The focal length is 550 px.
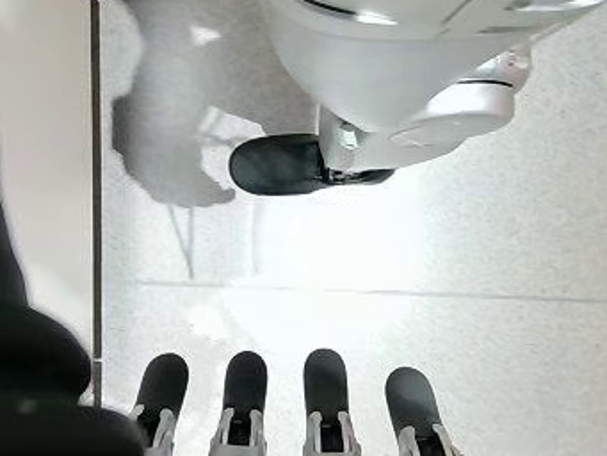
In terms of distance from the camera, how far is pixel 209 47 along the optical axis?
612 mm

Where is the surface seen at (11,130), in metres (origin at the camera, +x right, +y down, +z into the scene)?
(-0.195, -0.064, 0.371)

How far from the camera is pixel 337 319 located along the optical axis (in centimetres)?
64.4

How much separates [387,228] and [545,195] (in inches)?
7.26

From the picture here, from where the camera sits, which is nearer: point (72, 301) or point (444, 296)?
point (72, 301)

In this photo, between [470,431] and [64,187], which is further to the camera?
[470,431]

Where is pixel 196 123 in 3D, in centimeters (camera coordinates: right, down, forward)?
(-11.8, -11.3, 61.4)

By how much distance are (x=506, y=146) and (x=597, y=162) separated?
106 mm

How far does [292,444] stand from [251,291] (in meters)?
0.186

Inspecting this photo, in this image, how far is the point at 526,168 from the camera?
664 millimetres

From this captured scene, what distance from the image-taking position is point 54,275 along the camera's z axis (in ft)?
1.447

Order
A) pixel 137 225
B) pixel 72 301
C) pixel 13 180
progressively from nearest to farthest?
pixel 13 180 < pixel 72 301 < pixel 137 225

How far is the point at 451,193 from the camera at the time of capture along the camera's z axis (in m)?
0.655

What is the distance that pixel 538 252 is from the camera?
67.0cm

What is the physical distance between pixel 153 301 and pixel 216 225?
0.364 ft

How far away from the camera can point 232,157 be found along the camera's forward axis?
617 millimetres

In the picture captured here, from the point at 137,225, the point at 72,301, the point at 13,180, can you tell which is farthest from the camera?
the point at 137,225

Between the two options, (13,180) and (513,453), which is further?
(513,453)

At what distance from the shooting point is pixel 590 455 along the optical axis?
2.249 ft

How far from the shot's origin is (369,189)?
25.33 inches

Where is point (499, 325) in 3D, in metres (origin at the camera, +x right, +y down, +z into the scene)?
(0.227, 0.116, 0.668)

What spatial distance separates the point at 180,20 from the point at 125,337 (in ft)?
1.146

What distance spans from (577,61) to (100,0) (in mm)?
523
